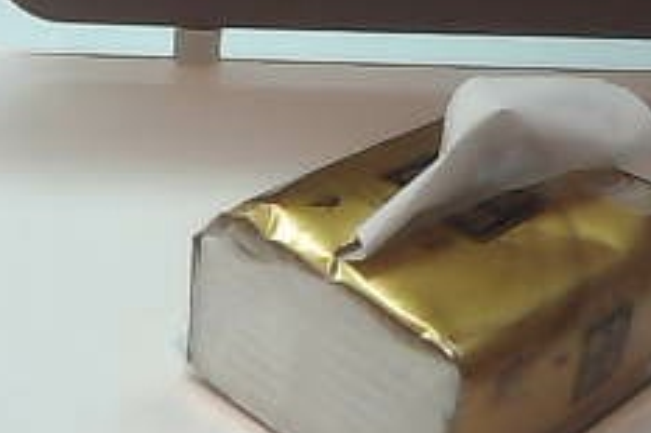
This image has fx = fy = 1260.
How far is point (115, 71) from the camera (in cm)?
62.3
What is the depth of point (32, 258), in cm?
46.2
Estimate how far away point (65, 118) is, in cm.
57.0
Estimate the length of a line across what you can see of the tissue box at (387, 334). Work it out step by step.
Actual size ≈ 13.6 cm
Endpoints: (264, 426), (607, 170)
Size in the image = sqrt((607 - 264)^2 + (426 - 170)^2) = 428 px
